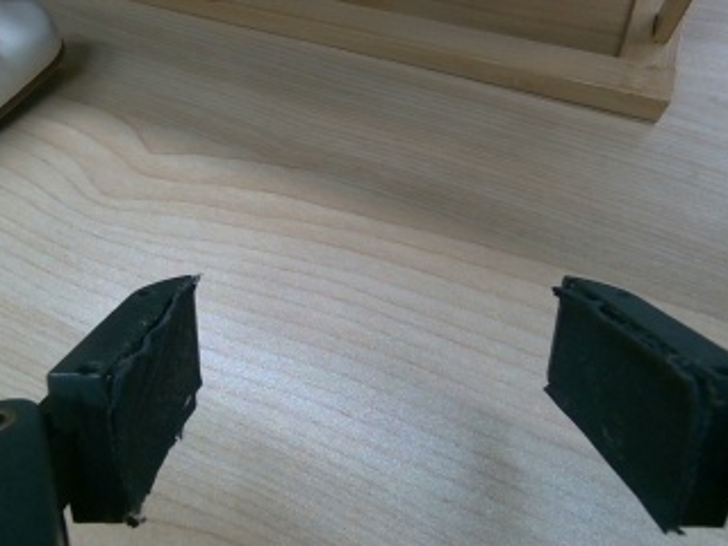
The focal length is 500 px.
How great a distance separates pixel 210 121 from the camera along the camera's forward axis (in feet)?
0.637

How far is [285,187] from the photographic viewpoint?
0.575ft

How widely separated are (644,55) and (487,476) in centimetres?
16.9

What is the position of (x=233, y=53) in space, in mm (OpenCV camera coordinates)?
(-59, -98, 217)

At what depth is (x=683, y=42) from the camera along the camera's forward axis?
214 millimetres

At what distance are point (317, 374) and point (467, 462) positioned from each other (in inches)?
1.80

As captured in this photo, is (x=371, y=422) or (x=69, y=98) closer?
(x=371, y=422)

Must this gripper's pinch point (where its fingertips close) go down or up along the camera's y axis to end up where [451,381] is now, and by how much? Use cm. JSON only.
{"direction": "down", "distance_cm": 2.3}

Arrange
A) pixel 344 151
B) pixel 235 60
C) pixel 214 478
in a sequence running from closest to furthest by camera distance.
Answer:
pixel 214 478, pixel 344 151, pixel 235 60

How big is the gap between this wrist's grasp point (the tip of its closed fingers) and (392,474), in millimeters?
47

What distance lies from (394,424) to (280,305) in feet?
0.160

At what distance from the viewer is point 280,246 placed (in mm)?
162

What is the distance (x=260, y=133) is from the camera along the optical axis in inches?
7.49

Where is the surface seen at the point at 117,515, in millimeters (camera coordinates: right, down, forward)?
(-33, 33, 64)

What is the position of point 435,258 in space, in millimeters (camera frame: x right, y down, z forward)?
(23, -5, 159)

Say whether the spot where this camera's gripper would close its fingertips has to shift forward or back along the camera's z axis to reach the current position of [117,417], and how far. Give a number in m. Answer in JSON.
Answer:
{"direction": "back", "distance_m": 0.051}

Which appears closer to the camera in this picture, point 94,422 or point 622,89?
point 94,422

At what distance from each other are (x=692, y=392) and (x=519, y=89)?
0.161 metres

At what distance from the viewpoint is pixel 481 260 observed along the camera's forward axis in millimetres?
158

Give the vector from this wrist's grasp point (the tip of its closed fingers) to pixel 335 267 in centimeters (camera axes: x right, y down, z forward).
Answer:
(-1.1, -0.8, 4.5)

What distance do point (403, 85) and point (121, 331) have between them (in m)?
0.166

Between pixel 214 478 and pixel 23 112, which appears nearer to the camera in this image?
pixel 214 478

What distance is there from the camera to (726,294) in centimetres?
15.2

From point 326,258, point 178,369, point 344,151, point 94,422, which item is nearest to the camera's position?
point 94,422

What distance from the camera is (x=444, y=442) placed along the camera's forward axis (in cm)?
13.0

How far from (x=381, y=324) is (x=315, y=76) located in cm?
11.8

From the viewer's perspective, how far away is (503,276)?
15.5 cm
